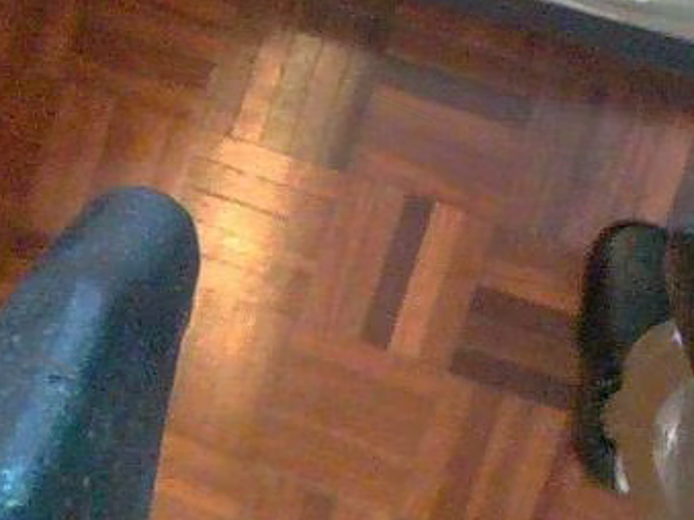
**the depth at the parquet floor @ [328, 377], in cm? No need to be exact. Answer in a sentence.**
Relative to the camera, the parquet floor @ [328, 377] sits at a depth of 68 cm.

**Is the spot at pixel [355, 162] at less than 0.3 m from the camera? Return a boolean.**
false

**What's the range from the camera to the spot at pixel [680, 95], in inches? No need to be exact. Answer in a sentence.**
Relative to the camera, the spot at pixel [680, 95] sits at a depth of 24 in.

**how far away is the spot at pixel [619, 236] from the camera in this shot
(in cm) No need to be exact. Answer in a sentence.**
In this image, the depth of the spot at pixel [619, 236] is roughly 62 cm.

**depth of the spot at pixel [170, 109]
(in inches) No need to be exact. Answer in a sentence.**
The camera is separated from the spot at pixel [170, 109] by 26 in.

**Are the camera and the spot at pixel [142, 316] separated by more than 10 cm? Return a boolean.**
false

